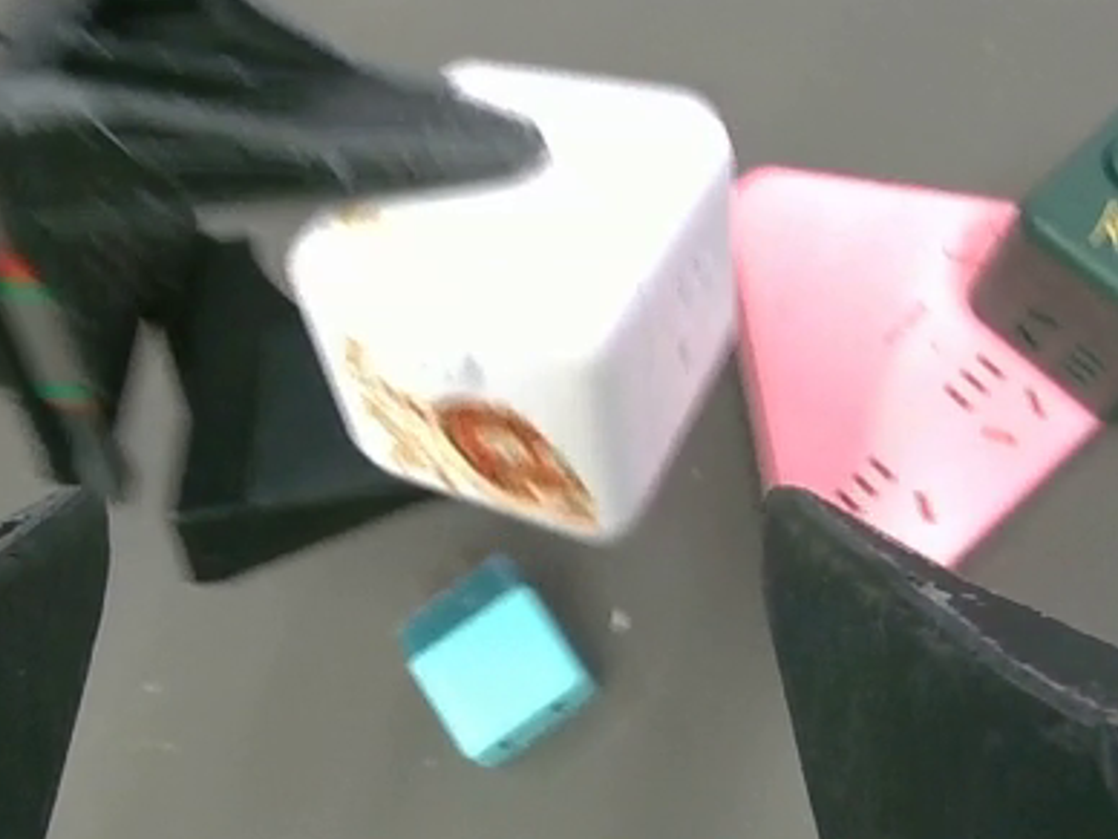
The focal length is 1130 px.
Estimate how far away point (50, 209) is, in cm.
17.7
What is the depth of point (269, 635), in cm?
36.7
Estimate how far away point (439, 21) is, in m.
0.476
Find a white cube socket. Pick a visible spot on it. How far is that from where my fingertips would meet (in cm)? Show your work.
Where the fingertips would meet: at (432, 515), depth ≈ 14.9 cm
White cube socket: at (522, 338), depth ≈ 16.5 cm
Forward = object depth - fingertip depth = 16.5 - 14.9 = 1.6 cm
Right of the fingertips ≈ 1.3 cm
Down from the fingertips ≈ -2.3 cm
Total distance = sqrt(forward^2 + right^2 + down^2) = sqrt(1.6^2 + 1.3^2 + (-2.3)^2) = 3.1 cm
